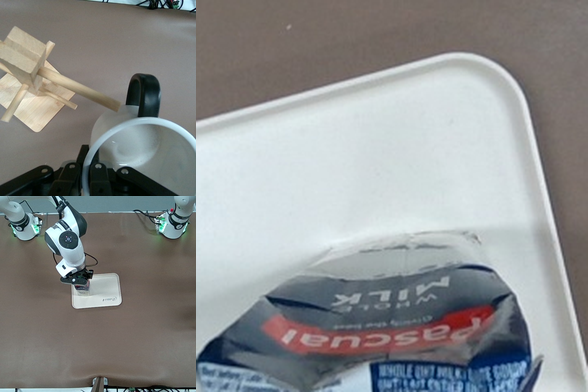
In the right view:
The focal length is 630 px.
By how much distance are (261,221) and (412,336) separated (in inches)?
7.58

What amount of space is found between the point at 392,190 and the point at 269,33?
96 mm

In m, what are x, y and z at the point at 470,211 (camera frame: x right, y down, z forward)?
(0.039, 0.008, 0.307)

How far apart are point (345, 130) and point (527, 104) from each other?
0.089 m

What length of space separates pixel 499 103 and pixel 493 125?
0.011 meters

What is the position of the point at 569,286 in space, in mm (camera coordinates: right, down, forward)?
(90, 46, 313)

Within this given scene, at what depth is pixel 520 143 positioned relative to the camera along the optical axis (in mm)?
303

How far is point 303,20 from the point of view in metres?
0.311

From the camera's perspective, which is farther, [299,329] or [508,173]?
[508,173]

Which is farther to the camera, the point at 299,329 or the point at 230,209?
the point at 230,209

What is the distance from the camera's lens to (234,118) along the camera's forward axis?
31.2 centimetres

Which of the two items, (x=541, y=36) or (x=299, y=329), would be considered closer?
(x=299, y=329)

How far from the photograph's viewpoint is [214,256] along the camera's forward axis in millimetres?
315

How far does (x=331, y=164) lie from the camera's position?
309 mm

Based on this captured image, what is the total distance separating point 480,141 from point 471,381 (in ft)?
0.650

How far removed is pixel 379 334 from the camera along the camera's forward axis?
0.447 ft

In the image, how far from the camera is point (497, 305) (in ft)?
0.491

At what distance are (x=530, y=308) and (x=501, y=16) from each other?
14.3cm

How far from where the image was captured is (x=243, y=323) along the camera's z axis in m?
0.148

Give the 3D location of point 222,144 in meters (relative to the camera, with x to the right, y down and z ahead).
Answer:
(-0.082, -0.024, 0.312)

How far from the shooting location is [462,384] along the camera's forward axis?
117 millimetres
